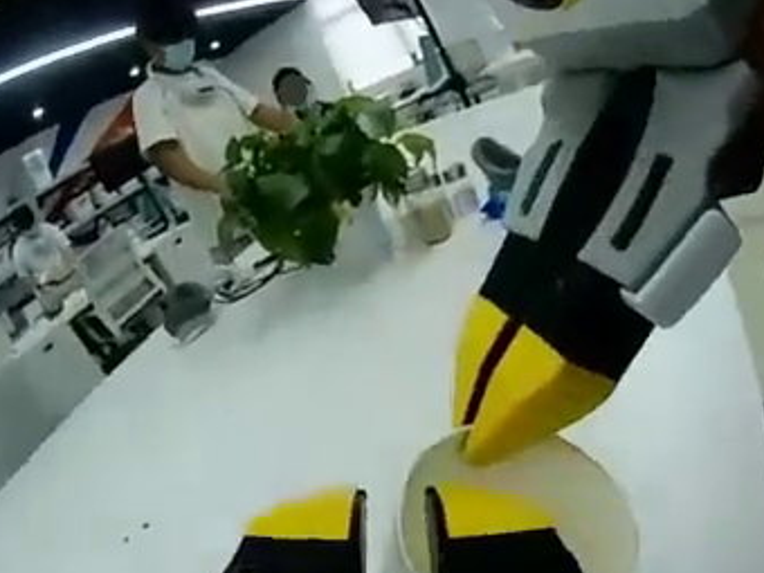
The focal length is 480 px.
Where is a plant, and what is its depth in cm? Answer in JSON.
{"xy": [302, 180], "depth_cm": 71.9}
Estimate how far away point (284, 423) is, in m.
0.533
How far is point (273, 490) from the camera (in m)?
0.433
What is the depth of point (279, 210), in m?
0.730
